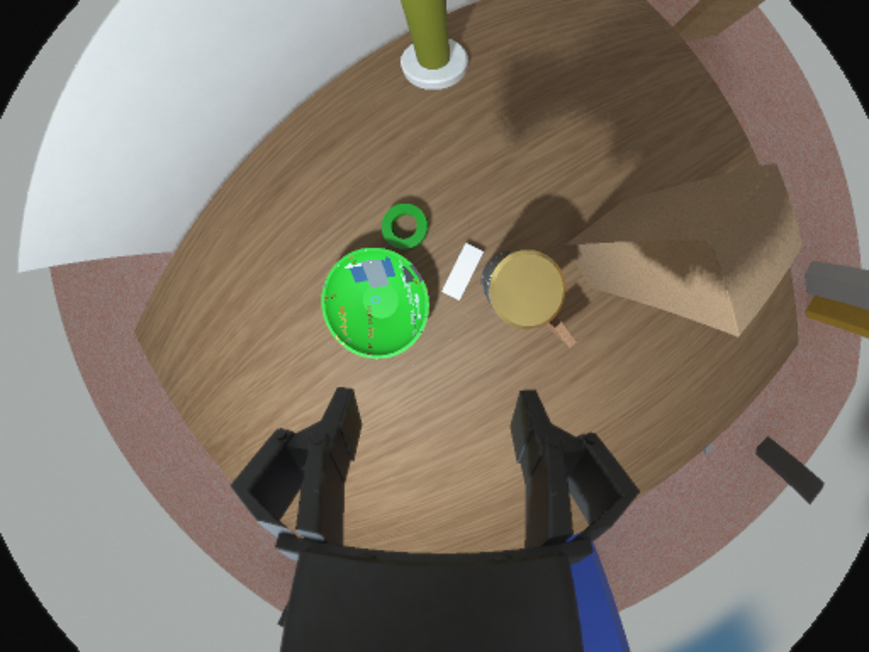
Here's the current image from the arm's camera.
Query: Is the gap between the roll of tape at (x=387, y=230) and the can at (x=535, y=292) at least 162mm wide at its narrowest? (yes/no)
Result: no
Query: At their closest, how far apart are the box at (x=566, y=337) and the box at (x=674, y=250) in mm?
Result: 69mm
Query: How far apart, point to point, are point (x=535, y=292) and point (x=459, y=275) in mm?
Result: 121mm
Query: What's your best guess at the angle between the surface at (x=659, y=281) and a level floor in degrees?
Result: 90 deg
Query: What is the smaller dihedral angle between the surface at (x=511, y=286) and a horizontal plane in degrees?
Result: 0 deg
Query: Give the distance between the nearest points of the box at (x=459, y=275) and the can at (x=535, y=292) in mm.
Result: 10mm
